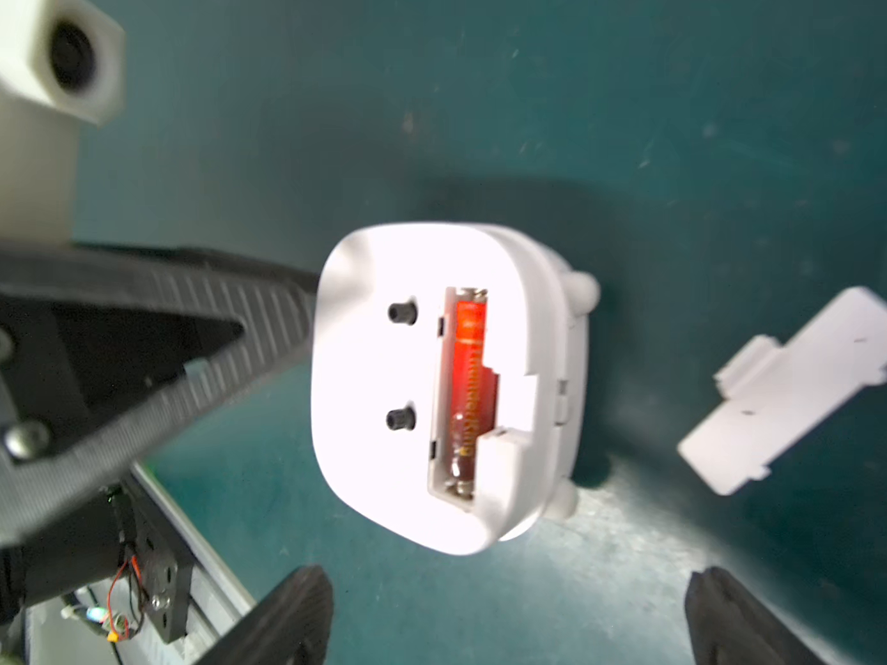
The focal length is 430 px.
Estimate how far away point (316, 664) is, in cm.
9.1
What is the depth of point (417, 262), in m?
0.123
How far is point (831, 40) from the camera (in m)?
0.108
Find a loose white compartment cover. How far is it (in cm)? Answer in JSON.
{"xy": [795, 393], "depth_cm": 11.3}
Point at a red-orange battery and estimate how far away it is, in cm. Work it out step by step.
Position in the image: (470, 374)
Edge pixels: (467, 499), (479, 290)
Size in pixels = √((479 - 467)² + (499 - 290)²) = 209 px
True size ≈ 5.5 cm
Depth = focal length × true size / size in pixels = 430 × 5.5 / 209 = 11.3 cm
